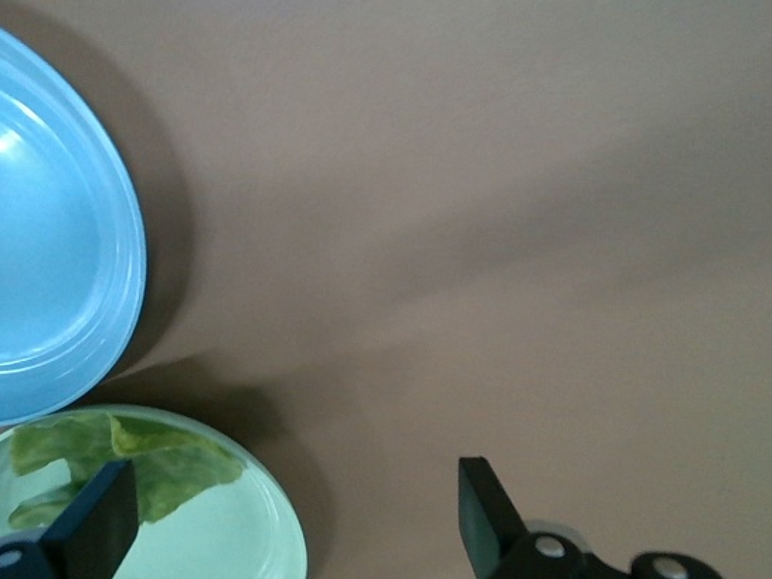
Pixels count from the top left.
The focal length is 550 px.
distance left right from fingers to the crinkled green lettuce at (179, 463)? Answer in cm. Return JSON. Use signs: + is right.
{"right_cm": -6.9}
distance left right from fingers to the mint green plate at (233, 547)? Answer in cm. Return JSON. Count right as positive.
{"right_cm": -4.8}
distance left right from fingers to the blue plate at (12, 242)? Answer in cm. Return JSON. Count right as positive.
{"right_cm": -14.3}
Does the TCP fall short of the blue plate at (12, 242) after 20 cm along its heading? Return JSON.
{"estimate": false}
Quick check: fingertips to the mint green plate at (233, 547), along the approach axis, how far? Answer in cm. Return JSON.
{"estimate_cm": 14.5}
In the direction the gripper is pointing, how far off is the crinkled green lettuce at (179, 463)? Answer in cm. Return JSON.
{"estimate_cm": 11.5}
